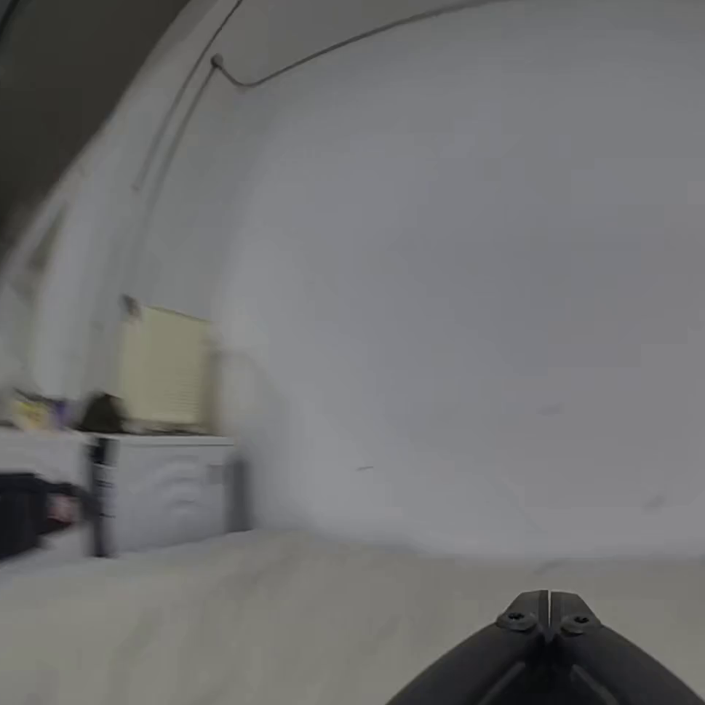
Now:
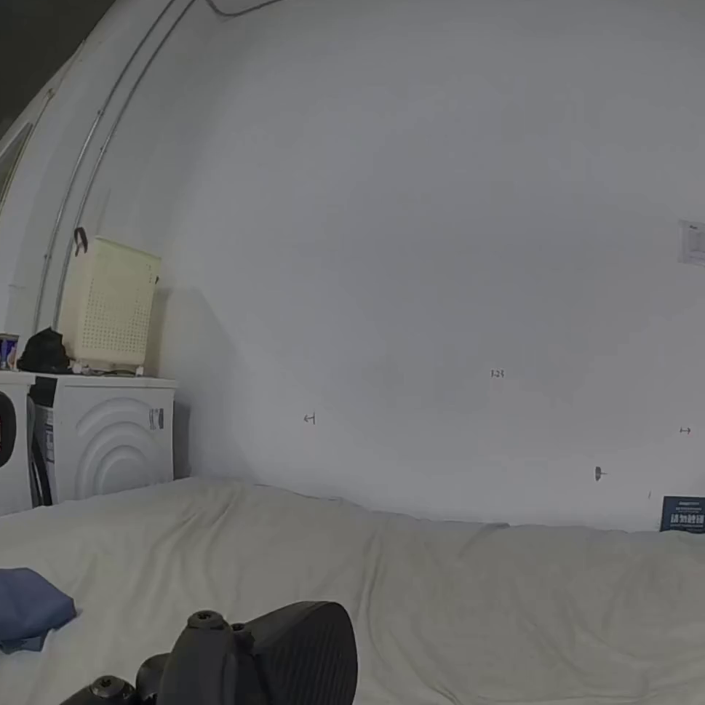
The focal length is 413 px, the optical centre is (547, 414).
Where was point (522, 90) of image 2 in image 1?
[539, 131]
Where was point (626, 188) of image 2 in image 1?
[653, 216]
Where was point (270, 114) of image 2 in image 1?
[298, 177]
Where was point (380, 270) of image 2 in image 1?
[423, 320]
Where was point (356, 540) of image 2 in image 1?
[419, 584]
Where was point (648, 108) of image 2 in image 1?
[663, 134]
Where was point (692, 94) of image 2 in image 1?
[704, 114]
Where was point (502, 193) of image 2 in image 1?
[533, 235]
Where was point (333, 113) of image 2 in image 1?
[360, 172]
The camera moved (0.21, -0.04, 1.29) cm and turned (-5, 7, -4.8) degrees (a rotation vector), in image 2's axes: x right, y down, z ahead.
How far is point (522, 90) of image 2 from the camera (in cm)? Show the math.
Match in image 1: (539, 131)
Lens distortion: too large to triangulate
Estimated depth ≈ 124.9 cm
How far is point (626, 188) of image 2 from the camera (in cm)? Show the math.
Match in image 1: (653, 216)
Lens distortion: too large to triangulate
Estimated depth ≈ 125.8 cm
